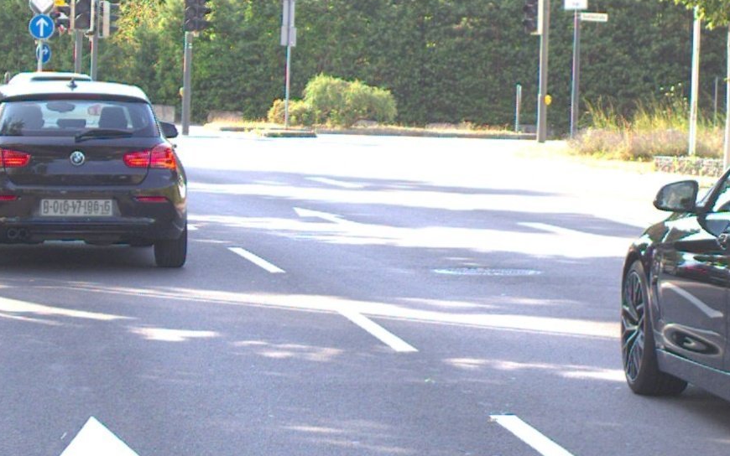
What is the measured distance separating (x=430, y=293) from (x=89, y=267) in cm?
317

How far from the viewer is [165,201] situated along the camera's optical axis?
2077 cm

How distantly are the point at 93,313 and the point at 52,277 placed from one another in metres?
3.08

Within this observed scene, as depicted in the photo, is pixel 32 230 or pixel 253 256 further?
pixel 253 256

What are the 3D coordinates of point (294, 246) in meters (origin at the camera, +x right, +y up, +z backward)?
(-0.62, -0.17, -25.25)

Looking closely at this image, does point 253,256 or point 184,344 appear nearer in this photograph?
point 184,344

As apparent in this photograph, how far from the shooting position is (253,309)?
18.8m

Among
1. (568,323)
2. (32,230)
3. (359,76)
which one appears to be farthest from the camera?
(359,76)

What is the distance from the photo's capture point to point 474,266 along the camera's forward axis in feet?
75.7

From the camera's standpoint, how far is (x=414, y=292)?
2041 centimetres

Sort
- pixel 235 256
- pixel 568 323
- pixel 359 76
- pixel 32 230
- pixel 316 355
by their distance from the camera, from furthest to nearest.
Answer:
pixel 359 76 → pixel 235 256 → pixel 32 230 → pixel 568 323 → pixel 316 355

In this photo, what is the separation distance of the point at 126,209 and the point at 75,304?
249 cm

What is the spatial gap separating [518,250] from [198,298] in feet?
21.5

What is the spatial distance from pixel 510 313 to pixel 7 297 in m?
3.35

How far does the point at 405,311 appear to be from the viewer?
61.6 feet

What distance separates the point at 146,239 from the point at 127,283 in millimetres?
959

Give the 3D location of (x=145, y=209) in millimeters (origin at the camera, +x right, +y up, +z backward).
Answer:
(-1593, 128, -20834)

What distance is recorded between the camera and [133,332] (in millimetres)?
16825

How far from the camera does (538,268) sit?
2305 centimetres

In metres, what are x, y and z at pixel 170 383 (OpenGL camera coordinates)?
(-0.96, -0.77, -14.26)

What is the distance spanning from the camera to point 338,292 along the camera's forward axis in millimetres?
20348

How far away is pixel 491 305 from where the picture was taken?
1932 cm
